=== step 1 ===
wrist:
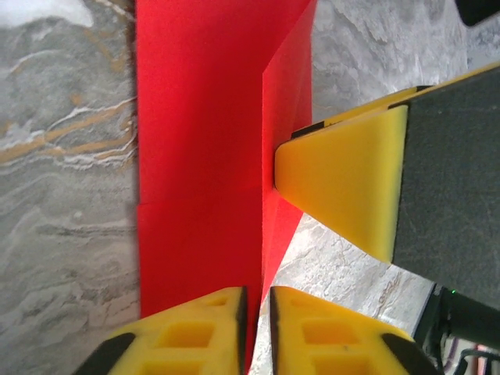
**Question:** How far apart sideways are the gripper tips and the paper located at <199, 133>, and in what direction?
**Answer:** The left-right offset of the paper located at <199, 133> with respect to the end effector is 2.0 centimeters left.

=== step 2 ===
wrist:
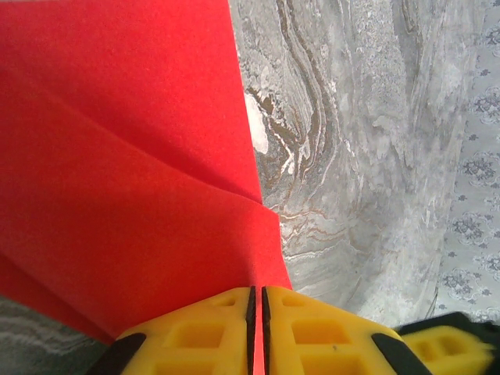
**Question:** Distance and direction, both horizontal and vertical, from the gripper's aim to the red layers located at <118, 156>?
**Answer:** To point right at the red layers located at <118, 156>, I need to shift 2.8 centimeters left and 5.1 centimeters up.

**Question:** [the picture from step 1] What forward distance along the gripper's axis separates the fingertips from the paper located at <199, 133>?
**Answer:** Moving straight along its axis, the tool tip reaches the level of the paper located at <199, 133> after 3.1 centimeters.

